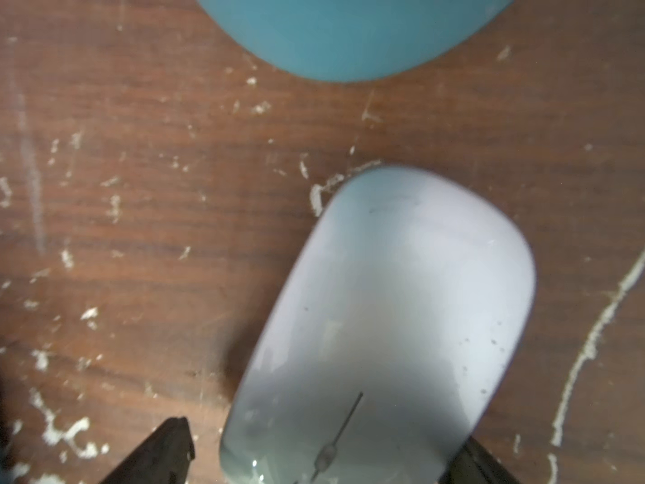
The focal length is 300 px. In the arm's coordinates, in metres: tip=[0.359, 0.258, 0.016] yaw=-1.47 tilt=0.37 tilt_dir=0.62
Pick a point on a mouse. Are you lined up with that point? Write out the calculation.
Mouse: pixel (335, 462)
Going straight down, the gripper lands at: (306, 439)
Offset right in the picture ≈ 0.010 m
Offset up in the picture ≈ 0.005 m, ignoring height (the point only appears below the landing spot because of the viewpoint)
Picture right, in the arm's axes = (cos(yaw), sin(yaw)) = (cos(-1.47), sin(-1.47)) = (0.101, -0.995)
Picture up, in the arm's axes = (-sin(yaw), cos(yaw)) = (0.995, 0.101)
Move = offset right × picture right + offset up × picture up = 0.010 × (0.101, -0.995) + 0.005 × (0.995, 0.101) = (0.006, -0.009) m
Target = tip + move = (0.359, 0.258) + (0.006, -0.009) = (0.365, 0.249) m
Distance to move = √(0.006² + (-0.009)²) = 0.011 m
Lined up (within 0.02 m)? 0.011 < 0.02, so yes
